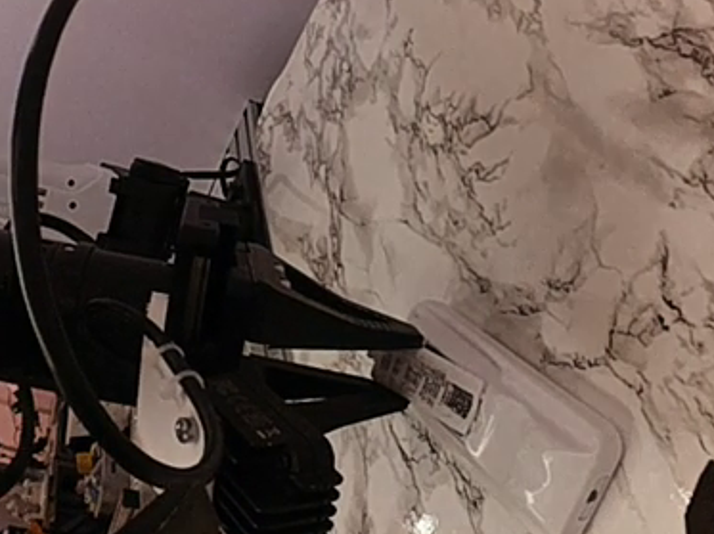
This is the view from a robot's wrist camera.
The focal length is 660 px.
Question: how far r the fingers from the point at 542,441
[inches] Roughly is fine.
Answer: 5 inches.

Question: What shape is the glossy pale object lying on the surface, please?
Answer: A rectangle with rounded corners

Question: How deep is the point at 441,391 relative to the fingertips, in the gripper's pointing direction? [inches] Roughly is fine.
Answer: 5 inches.

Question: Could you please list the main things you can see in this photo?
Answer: A black gripper with cables, a glossy pale object, a printed label, and a marble-patterned surface are in view.

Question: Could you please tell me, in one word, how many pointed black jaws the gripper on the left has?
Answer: Two

